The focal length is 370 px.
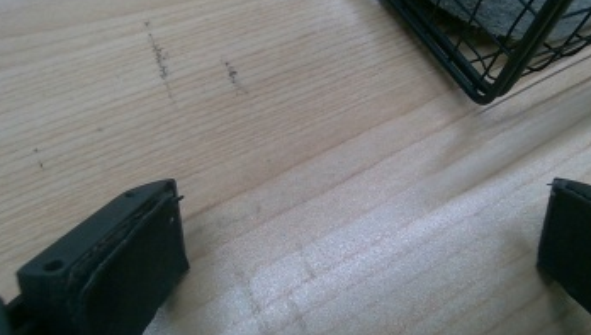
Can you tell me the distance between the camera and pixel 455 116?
0.117 meters

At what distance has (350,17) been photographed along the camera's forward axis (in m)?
0.141

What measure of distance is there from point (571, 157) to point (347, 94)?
0.073 metres

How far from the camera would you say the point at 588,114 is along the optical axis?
113mm

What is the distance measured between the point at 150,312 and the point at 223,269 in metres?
0.026

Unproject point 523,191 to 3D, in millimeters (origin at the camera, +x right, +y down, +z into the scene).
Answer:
(67, 7, 104)

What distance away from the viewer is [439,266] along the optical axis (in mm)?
96

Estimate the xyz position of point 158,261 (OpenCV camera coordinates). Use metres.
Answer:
(-0.028, 0.019, 0.078)

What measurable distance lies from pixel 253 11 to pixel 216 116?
50 millimetres

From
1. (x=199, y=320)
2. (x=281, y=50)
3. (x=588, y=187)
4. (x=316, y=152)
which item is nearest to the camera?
(x=588, y=187)

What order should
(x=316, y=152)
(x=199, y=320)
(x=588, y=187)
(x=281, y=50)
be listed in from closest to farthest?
(x=588, y=187) < (x=199, y=320) < (x=316, y=152) < (x=281, y=50)

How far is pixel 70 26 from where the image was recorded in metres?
0.147

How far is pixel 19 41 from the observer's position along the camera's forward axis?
0.476 feet

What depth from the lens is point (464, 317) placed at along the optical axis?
0.294ft

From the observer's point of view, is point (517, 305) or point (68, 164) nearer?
point (517, 305)

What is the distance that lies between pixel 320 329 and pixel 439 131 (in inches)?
2.73

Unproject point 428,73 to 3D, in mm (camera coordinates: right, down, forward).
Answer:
(47, -33, 126)

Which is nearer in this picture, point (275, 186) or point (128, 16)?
point (275, 186)

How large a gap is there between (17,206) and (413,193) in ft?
0.383

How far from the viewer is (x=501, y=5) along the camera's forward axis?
110 mm

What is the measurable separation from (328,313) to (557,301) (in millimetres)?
59

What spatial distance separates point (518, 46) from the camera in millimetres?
90
